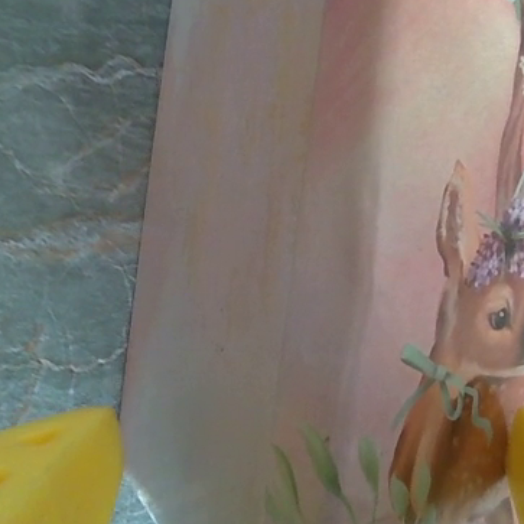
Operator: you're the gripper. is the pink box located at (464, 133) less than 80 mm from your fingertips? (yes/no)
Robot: yes
